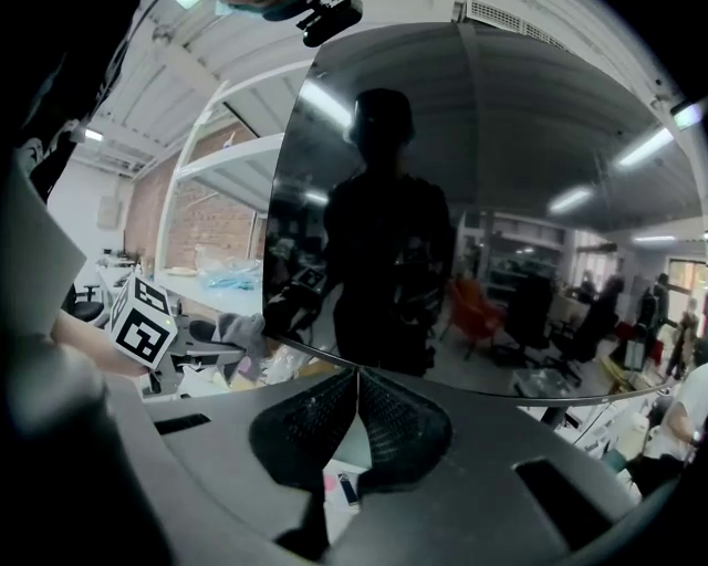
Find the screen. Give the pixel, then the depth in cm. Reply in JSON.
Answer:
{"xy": [475, 199], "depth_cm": 14.8}

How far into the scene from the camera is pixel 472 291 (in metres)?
0.162

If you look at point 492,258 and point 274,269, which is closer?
point 492,258

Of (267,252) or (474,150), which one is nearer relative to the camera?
(474,150)

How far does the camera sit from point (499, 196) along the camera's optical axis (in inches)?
5.41

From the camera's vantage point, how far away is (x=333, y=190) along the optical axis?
8.13 inches

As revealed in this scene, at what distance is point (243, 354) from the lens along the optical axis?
230 mm

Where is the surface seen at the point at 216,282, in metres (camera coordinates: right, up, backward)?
(-0.375, 0.007, -0.370)

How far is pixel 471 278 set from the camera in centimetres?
16.1

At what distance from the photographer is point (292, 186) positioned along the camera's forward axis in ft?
0.750

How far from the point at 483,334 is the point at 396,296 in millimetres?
112

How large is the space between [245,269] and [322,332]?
344 millimetres

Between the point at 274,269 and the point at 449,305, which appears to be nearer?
the point at 449,305

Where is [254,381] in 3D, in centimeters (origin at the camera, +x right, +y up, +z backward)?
(-19.3, -18.3, -26.2)

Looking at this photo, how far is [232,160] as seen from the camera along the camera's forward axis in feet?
1.185

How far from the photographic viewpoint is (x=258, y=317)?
0.826 ft

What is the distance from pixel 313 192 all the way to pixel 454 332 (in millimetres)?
257

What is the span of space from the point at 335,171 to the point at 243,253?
1.090m
